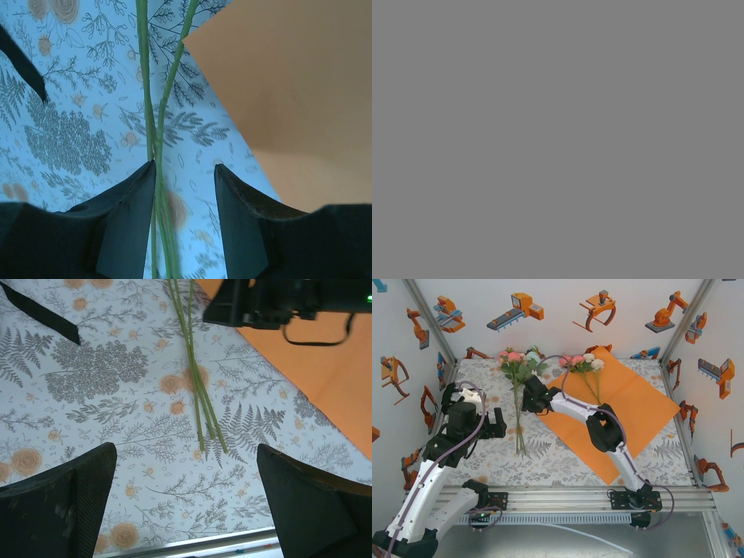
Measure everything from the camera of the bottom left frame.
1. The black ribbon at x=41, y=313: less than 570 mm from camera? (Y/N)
Y
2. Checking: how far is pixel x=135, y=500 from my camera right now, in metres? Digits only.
0.348
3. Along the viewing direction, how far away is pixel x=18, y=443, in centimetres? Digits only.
33.1
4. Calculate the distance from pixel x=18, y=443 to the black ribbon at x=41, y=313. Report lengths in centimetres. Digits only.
19.9
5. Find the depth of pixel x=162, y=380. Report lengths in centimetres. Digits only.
36.3
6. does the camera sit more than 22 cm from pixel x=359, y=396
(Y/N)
Y
